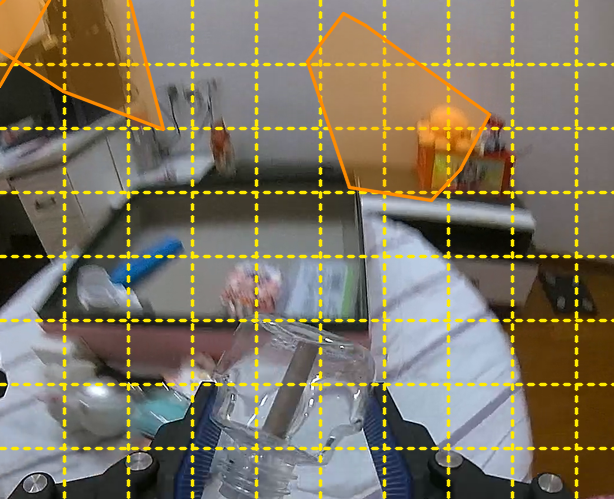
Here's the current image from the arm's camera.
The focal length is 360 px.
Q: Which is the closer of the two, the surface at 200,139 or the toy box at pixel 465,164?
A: The toy box at pixel 465,164.
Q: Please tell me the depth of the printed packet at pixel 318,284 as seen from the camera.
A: 28.2 cm.
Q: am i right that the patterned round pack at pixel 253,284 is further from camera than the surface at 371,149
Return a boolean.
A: False
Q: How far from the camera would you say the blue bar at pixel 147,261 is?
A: 35.6 cm.
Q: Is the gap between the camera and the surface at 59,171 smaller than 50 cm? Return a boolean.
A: False
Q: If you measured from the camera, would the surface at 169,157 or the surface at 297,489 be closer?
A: The surface at 297,489.
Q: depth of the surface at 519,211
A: 105.9 cm.
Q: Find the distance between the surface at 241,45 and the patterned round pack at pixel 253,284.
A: 118.8 cm.
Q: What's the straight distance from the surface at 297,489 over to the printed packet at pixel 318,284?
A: 15.3 cm.
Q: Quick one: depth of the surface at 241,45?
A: 116.9 cm.
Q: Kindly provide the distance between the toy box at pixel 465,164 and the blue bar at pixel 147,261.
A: 104.6 cm.
